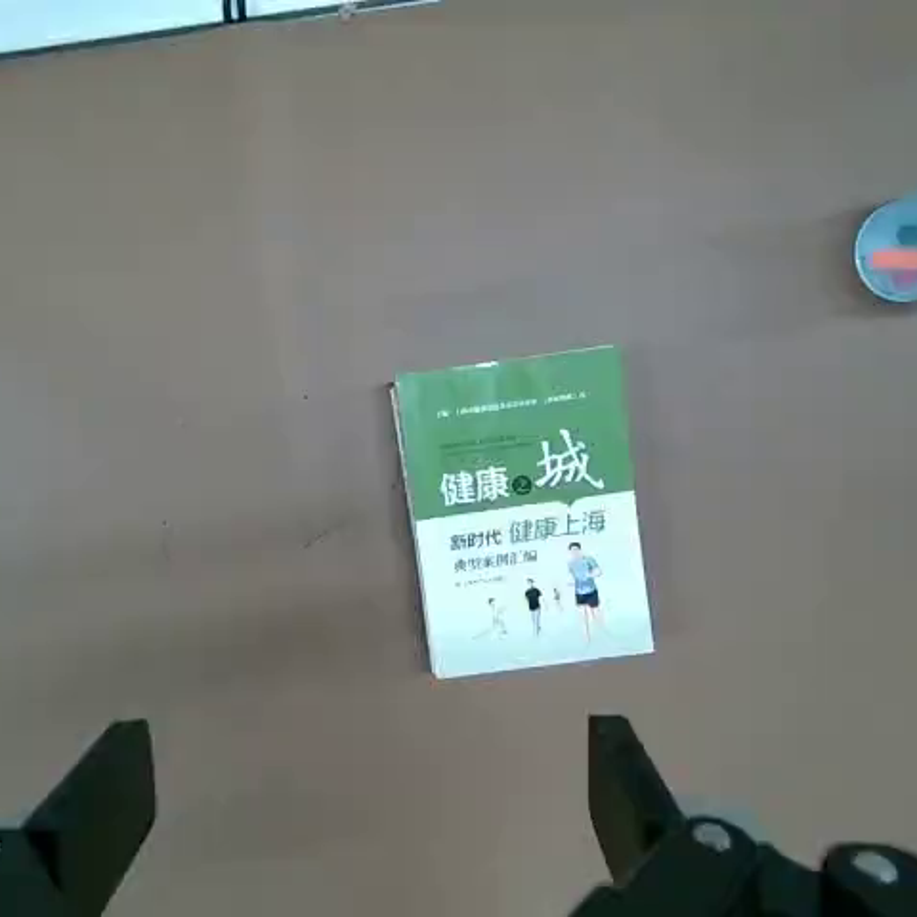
1. Distance of the book at pixel (514,447) from the lens?
approximately 57.1 centimeters
2. Could you tell me the width of the book at pixel (514,447)?
approximately 17.4 centimeters
